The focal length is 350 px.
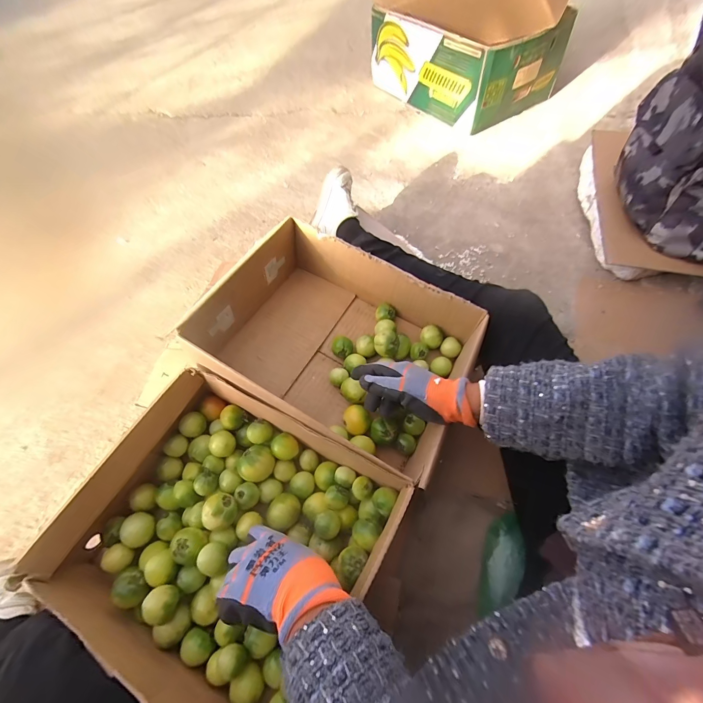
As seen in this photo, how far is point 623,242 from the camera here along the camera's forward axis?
0.674 m

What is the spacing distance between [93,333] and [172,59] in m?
1.485

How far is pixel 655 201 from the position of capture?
632 mm

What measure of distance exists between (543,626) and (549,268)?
0.705 meters

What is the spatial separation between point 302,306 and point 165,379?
26.7cm

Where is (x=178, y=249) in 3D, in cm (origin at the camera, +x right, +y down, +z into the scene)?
(-45.2, -26.6, 90.0)

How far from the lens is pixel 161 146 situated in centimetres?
117.5

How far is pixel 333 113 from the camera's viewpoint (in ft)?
4.052

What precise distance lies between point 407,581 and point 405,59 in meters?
1.397

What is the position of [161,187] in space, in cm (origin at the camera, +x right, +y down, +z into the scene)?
(-57.0, -49.3, 103.9)

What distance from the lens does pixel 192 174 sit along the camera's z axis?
1.085 metres

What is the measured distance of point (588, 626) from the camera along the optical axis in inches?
8.00

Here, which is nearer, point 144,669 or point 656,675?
point 656,675

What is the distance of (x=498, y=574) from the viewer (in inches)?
17.22

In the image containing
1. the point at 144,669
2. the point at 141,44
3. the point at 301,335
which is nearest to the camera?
the point at 144,669

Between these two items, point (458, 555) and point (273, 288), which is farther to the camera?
point (273, 288)

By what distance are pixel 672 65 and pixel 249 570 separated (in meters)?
1.838

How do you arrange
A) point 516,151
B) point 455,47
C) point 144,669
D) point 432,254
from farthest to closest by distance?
point 516,151 → point 455,47 → point 432,254 → point 144,669

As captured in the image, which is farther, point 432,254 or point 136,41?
point 136,41

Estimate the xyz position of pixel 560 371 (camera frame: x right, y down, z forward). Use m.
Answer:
(0.218, 0.021, 0.361)

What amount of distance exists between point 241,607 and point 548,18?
4.581ft

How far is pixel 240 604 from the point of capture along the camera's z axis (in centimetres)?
30.8

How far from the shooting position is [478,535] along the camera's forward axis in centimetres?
49.5
